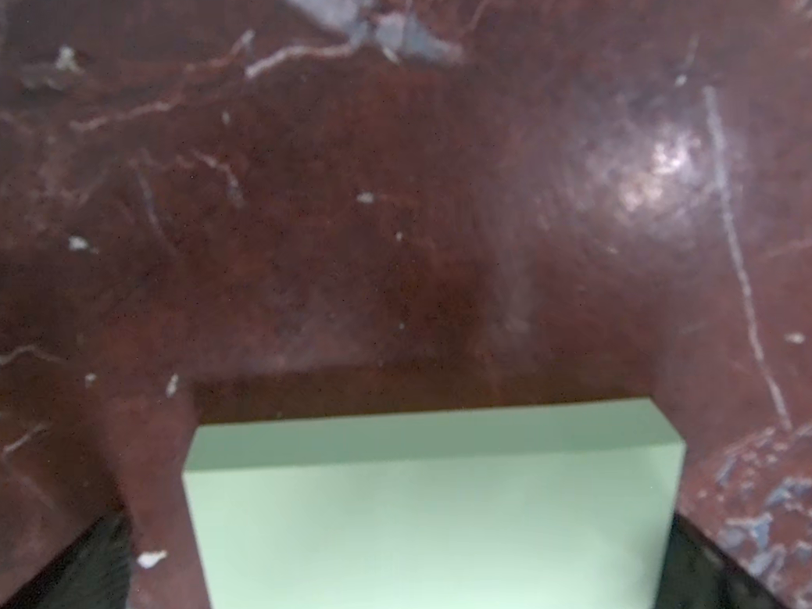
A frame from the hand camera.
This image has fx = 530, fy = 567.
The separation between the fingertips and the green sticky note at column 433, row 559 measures 0.011 metres.
